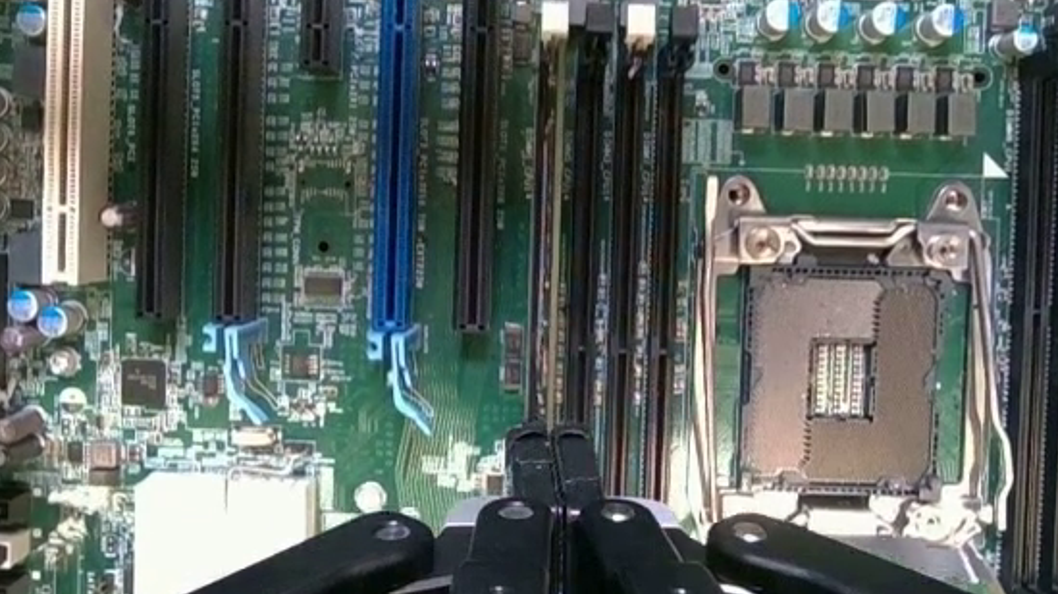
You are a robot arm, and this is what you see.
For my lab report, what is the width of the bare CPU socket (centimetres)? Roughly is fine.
About 5 centimeters.
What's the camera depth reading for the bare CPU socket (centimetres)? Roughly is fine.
That's 20 centimeters.
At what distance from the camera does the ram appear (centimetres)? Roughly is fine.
20 centimeters or so.
